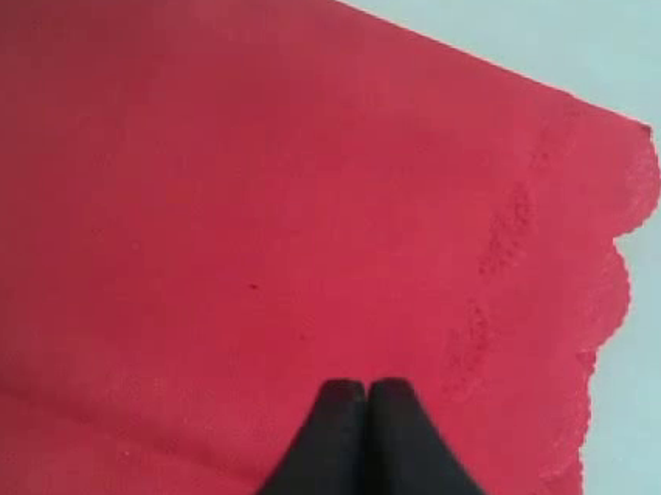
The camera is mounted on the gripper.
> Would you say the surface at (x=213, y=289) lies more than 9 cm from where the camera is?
Yes.
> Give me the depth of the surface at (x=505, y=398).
20.1 cm.
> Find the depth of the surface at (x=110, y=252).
19.3 cm.
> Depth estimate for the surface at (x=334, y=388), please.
11.2 cm.
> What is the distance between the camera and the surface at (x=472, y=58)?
23.6 cm.
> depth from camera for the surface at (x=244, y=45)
21.9 cm.
